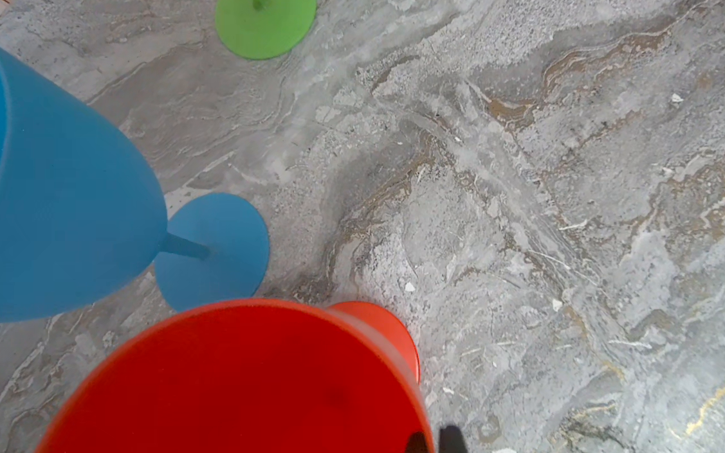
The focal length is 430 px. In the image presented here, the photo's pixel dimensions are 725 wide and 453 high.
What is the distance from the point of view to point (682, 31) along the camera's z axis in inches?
9.58

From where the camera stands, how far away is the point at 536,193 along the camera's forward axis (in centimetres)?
25.0

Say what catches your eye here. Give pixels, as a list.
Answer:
- red wine glass [229,444]

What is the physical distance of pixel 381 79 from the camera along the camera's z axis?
289 mm

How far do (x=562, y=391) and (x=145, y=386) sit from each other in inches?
8.12

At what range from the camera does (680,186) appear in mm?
229

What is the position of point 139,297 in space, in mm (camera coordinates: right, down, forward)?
(-136, 41, 304)

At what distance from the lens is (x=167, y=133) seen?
12.67 inches

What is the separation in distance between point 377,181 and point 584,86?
0.14 metres

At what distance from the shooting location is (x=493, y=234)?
25.2 cm

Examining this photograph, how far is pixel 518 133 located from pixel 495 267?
0.08 m

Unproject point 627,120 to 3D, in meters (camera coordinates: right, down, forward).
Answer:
(0.166, -0.062, 0.243)

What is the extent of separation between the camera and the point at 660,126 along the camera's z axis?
9.35 inches

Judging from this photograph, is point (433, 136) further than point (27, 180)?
Yes

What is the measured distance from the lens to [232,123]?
0.31m

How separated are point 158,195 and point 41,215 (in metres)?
0.06

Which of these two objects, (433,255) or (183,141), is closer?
(433,255)

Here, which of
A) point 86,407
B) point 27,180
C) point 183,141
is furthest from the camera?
point 183,141
